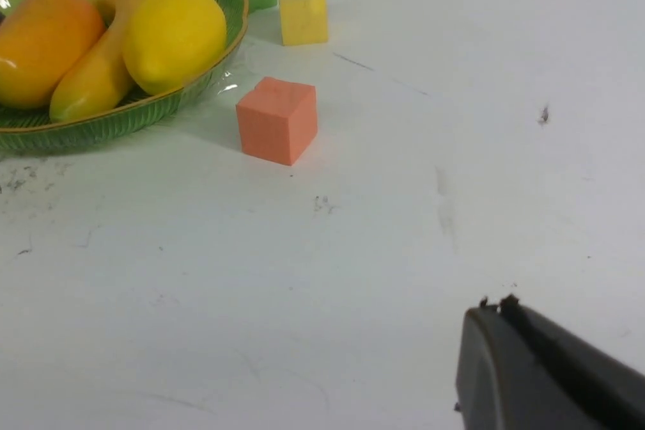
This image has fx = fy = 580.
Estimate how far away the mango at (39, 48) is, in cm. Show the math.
True size ≈ 5.2 cm
Opposite edges: (4, 20), (67, 70)
Apparent size = sqrt((67 - 4)^2 + (70 - 20)^2) = 80 px
Distance = focal length * true size / apparent size = 580 * 5.2 / 80 = 37.7 cm
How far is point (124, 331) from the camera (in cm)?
26.9
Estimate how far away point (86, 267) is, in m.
0.300
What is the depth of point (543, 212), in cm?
29.5
